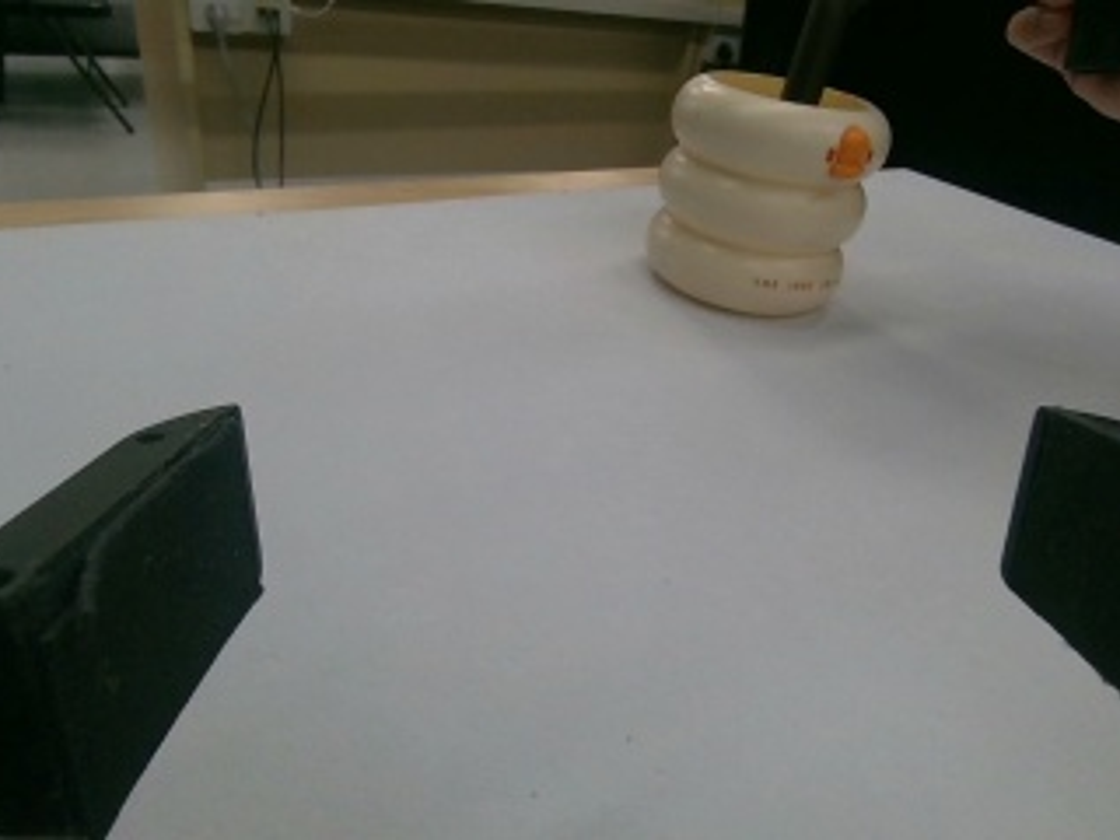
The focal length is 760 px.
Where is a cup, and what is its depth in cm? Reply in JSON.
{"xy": [768, 166], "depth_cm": 33.5}
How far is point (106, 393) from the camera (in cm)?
25.3
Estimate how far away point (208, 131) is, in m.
1.439
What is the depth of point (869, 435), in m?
0.297
